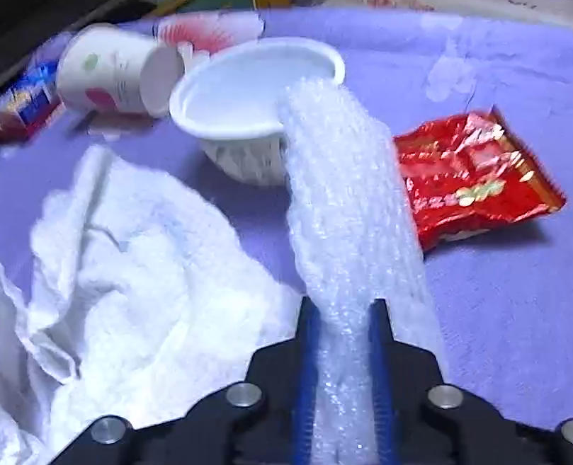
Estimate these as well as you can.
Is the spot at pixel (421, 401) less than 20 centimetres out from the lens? yes
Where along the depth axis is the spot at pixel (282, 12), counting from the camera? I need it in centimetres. 33.7
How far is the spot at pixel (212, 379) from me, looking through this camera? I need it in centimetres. 11.6
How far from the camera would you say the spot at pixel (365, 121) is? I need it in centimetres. 15.1
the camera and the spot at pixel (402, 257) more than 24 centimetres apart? no
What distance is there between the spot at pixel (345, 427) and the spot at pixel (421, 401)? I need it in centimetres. 3.5
